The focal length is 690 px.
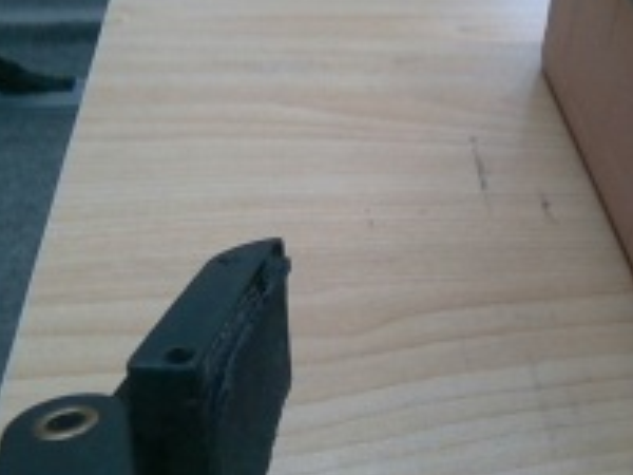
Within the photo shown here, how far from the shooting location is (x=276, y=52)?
1.013ft

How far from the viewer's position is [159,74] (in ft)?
0.981

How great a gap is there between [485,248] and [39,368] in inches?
5.52

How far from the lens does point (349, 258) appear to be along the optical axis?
22.6cm

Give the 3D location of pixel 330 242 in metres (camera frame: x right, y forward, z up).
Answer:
(0.005, 0.231, -0.002)

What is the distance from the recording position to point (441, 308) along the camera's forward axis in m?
0.210

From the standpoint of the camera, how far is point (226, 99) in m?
0.286

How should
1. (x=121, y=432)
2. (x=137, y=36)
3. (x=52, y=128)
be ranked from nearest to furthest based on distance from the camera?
(x=121, y=432) < (x=137, y=36) < (x=52, y=128)

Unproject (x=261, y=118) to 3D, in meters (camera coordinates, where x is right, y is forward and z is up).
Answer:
(-0.021, 0.277, 0.047)

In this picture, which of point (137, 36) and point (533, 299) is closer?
point (533, 299)

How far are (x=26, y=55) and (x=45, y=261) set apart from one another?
1251 mm

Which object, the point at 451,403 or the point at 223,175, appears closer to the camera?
the point at 451,403

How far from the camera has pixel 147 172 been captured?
10.14 inches

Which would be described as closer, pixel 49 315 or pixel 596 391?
pixel 596 391

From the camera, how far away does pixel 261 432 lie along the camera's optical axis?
0.087 metres

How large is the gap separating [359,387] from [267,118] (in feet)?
0.412

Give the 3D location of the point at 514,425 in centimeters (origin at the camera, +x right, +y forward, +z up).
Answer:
(5.5, 18.3, -5.2)

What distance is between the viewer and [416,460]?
6.99 inches

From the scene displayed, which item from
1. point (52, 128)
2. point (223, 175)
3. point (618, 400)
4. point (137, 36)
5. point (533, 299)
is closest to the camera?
point (618, 400)

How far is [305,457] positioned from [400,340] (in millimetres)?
45

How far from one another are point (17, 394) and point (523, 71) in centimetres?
23.2

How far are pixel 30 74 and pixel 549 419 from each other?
4.160 ft

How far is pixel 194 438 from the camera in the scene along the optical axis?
0.071 metres
